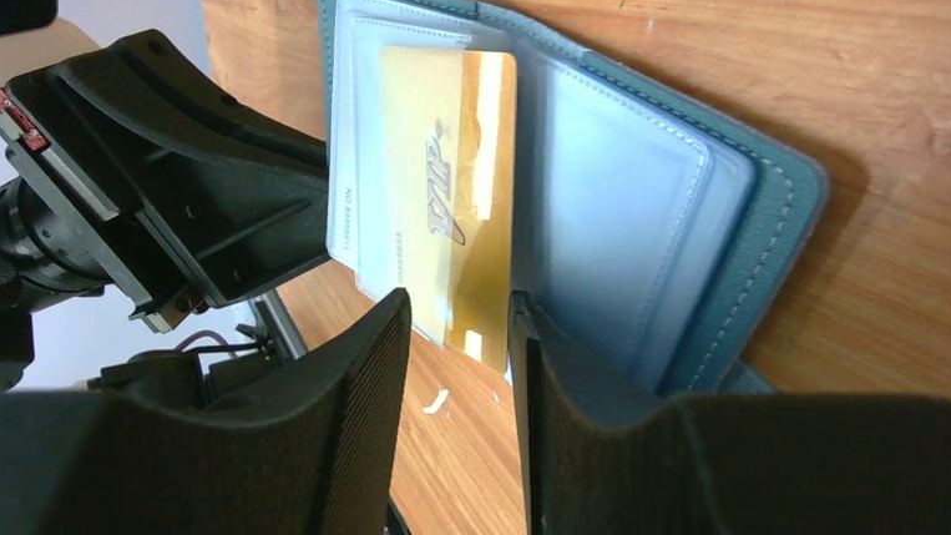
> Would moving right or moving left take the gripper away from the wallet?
left
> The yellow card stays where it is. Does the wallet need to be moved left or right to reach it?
left
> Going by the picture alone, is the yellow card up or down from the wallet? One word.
up
